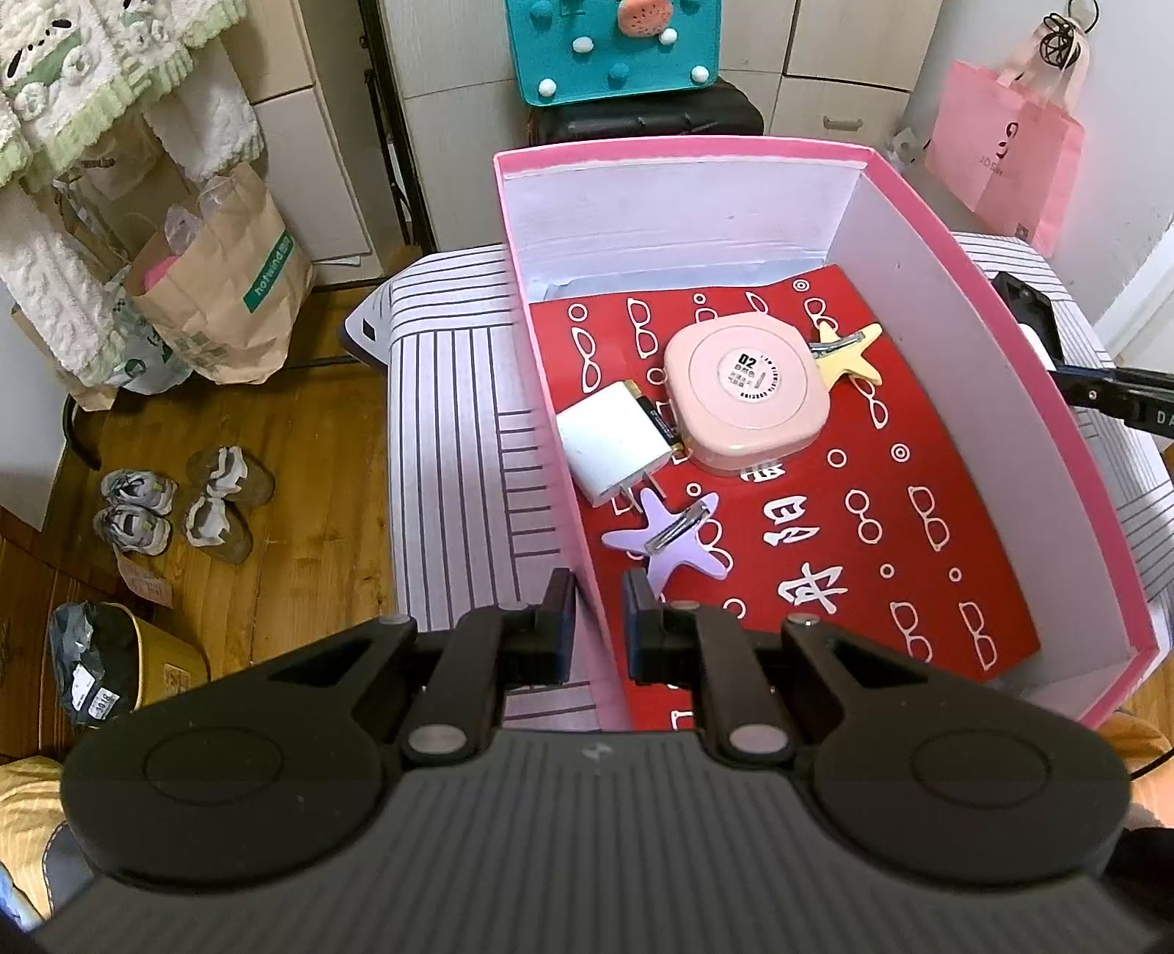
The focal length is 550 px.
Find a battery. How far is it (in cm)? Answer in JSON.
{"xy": [652, 432], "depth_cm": 24.7}
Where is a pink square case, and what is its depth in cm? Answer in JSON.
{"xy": [749, 390], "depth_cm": 24.7}
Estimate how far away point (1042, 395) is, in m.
0.177
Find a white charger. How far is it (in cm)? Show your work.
Pixel: (613, 441)
Endpoints: (583, 399), (636, 482)
Size in the image = √((636 − 583)² + (482 − 399)²) = 98 px
Physical size ≈ 4.5 cm
Depth = focal length × physical size ÷ size in the image = 550 × 4.5 ÷ 98 = 25.3 cm
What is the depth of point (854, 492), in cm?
24.4
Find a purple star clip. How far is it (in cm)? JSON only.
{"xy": [676, 540], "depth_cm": 23.4}
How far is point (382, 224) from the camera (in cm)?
115.7
